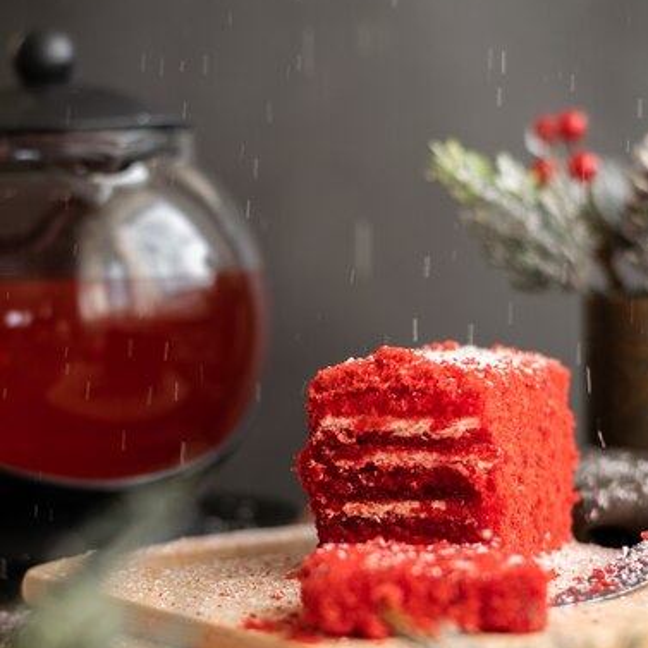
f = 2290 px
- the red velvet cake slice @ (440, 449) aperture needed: 62 millimetres
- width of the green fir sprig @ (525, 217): 44 millimetres
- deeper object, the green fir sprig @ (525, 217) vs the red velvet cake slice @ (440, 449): The green fir sprig
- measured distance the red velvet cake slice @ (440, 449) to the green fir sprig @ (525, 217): 198 millimetres
